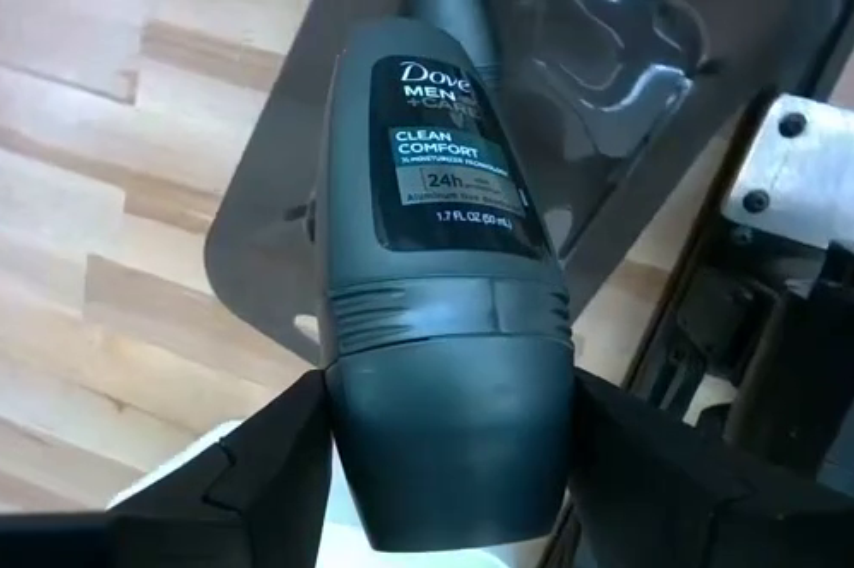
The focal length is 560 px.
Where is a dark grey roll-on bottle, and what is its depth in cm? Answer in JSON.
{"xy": [445, 310], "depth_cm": 8.8}
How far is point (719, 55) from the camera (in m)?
0.226
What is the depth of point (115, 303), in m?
0.322
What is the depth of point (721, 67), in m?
0.227
